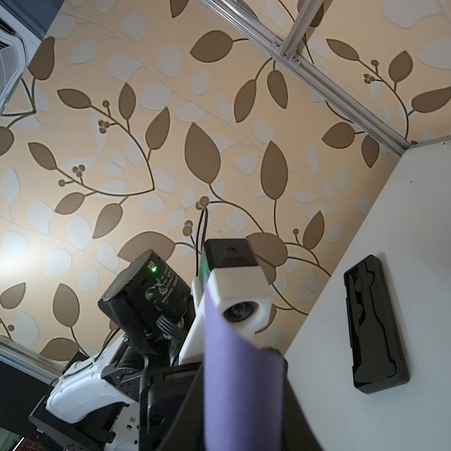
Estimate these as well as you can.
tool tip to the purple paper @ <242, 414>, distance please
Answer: 3.7cm
